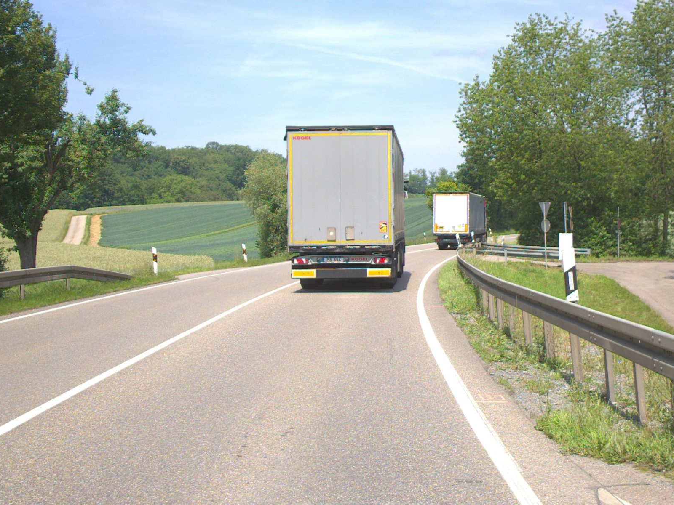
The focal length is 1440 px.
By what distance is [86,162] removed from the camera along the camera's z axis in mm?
64588

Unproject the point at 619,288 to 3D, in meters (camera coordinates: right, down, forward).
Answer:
(11.77, 1.48, 59.94)

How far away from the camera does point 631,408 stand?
492 inches

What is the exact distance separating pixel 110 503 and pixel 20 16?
83.0 ft

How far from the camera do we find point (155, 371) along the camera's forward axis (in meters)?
15.7

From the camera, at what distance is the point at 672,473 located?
892 centimetres

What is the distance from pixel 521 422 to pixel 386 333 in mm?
9699

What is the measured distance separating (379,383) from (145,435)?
13.0 feet

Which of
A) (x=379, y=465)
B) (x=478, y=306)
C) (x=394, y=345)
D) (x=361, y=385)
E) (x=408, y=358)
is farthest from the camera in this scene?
(x=478, y=306)

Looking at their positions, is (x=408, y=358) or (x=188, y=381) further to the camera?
(x=408, y=358)

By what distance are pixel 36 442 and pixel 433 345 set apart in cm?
923

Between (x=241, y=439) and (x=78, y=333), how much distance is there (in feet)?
38.3

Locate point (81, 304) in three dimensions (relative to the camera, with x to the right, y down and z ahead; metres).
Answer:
(-5.29, 1.08, 29.88)

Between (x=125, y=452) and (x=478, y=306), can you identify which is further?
(x=478, y=306)

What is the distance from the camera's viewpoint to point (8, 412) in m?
12.3

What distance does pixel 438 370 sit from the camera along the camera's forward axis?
620 inches

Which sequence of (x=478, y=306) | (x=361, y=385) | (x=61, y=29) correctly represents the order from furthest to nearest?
(x=61, y=29) > (x=478, y=306) > (x=361, y=385)

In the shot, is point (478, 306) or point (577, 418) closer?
point (577, 418)

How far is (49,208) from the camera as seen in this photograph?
213 feet

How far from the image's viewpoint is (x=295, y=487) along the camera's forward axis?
8.51m

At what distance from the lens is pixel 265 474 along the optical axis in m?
9.06

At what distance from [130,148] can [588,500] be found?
183 feet

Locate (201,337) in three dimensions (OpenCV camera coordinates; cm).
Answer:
(-193, 120, 2060)
